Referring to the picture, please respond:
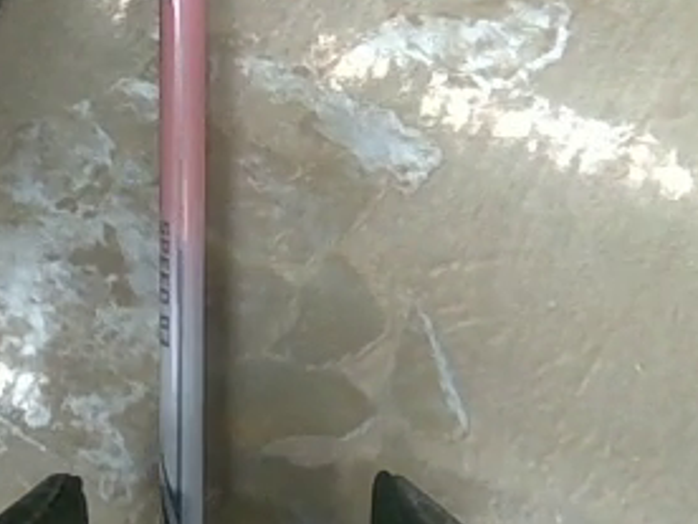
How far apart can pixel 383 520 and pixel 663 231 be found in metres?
0.066

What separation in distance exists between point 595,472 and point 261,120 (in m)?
0.079

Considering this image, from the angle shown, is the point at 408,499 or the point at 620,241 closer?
the point at 408,499

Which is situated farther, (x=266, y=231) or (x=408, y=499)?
(x=266, y=231)

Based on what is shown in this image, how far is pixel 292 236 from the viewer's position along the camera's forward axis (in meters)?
0.161

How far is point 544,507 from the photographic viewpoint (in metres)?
0.167

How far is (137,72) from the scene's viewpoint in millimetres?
158

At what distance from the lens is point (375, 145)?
16.0 centimetres

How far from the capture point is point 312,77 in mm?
159

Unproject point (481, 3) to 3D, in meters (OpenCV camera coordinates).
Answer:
(0.020, -0.039, 0.159)

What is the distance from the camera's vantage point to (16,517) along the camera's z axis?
0.379 feet

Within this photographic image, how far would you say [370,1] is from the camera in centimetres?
15.8

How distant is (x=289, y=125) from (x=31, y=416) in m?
0.064

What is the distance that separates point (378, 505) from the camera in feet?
0.455

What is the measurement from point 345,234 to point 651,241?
0.157 ft

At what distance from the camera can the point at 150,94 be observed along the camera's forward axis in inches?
6.22

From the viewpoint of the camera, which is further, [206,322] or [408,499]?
[206,322]

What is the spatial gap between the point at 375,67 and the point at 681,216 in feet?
0.174

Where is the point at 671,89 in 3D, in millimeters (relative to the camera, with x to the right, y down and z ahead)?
(48, -26, 161)

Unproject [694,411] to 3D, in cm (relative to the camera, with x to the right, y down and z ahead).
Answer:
(5.5, 2.4, 16.6)

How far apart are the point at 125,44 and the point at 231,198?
2.9cm
